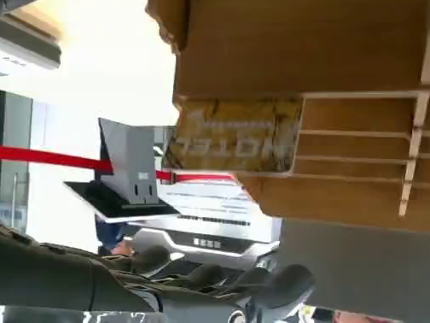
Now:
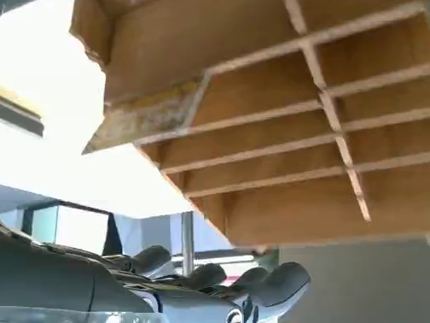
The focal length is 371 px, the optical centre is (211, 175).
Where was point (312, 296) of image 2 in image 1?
[311, 244]
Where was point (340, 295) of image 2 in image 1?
[337, 246]
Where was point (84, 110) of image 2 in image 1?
[109, 40]
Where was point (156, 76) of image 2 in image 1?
[245, 83]
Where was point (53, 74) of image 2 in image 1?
[84, 6]
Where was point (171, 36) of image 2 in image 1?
[266, 37]
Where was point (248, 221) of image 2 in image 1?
[281, 194]
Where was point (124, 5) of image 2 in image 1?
out of view
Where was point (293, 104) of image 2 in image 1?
[380, 131]
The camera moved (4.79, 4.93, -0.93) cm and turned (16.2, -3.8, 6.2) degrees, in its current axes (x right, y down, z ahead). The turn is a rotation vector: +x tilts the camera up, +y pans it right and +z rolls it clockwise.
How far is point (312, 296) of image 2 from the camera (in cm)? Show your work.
Match in image 1: (311, 244)
Lens distortion: small
Without the rotation = (311, 244) rotated by (-16.2, 3.8, -6.2) degrees = (363, 350)
Shift in y = 350 - 296 = 54 px
Pixels from centre = 350 - 175 = 175 px
Depth = (focal length * move down - pixels from centre * move ahead) / shift = (371 * 4.93 - 175 * (-0.93)) / 54 = (1829.03 - (-162.75)) / 54 = 1991.78 / 54 = 36.9 cm
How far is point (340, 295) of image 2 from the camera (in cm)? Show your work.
Match in image 1: (337, 246)
Lens distortion: small
Without the rotation = (337, 246) rotated by (-16.2, 3.8, -6.2) degrees = (393, 350)
Shift in y = 350 - 295 = 55 px
Pixels from centre = 350 - 175 = 175 px
Depth = (focal length * move down - pixels from centre * move ahead) / shift = (371 * 4.93 - 175 * (-0.93)) / 55 = (1829.03 - (-162.75)) / 55 = 1991.78 / 55 = 36.2 cm
